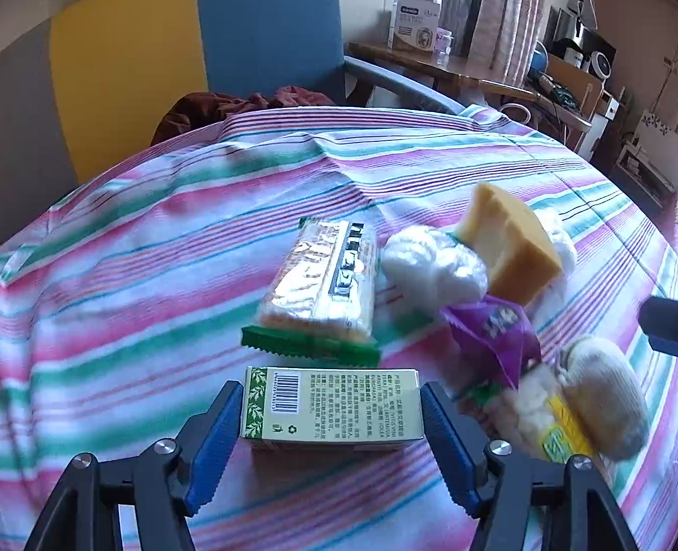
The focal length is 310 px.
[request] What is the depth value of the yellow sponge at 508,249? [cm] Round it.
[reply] 16 cm
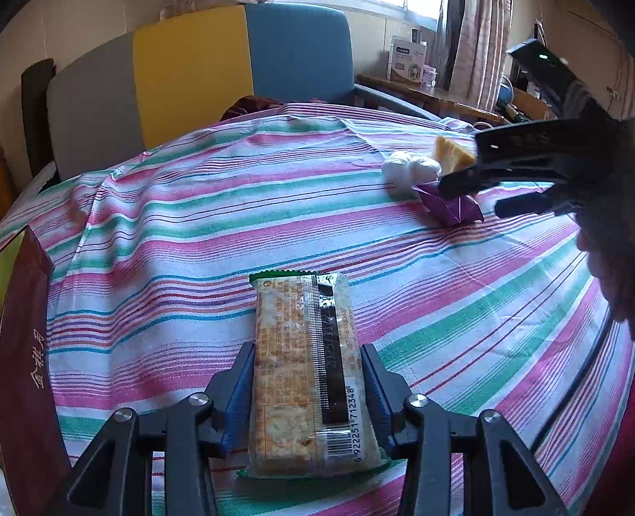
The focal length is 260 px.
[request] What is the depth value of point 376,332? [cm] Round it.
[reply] 14 cm
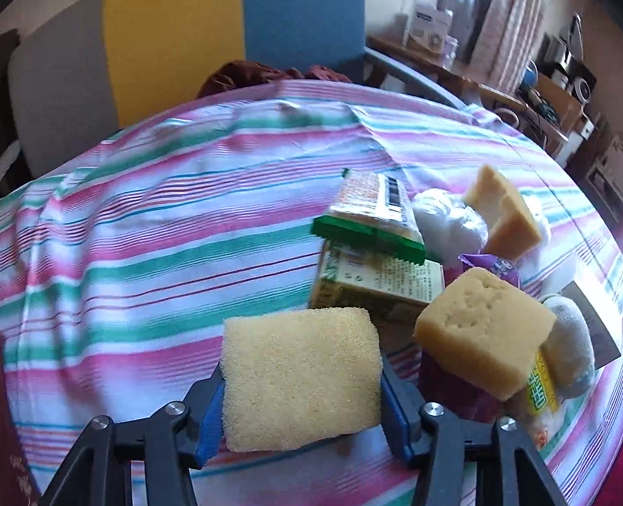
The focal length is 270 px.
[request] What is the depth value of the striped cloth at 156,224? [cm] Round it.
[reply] 17 cm
